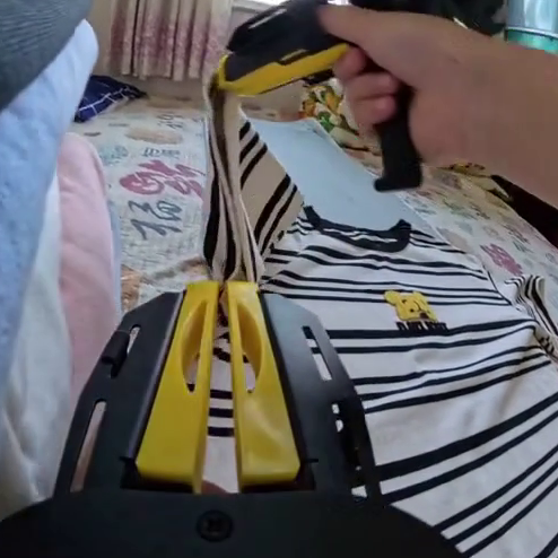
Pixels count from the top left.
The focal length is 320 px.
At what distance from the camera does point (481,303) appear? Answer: about 54.1 cm
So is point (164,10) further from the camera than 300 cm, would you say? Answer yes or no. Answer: no
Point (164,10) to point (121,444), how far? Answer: about 204.1 cm
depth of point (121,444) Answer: about 5.9 cm
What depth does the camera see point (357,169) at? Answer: about 103.8 cm
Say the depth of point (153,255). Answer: about 45.5 cm
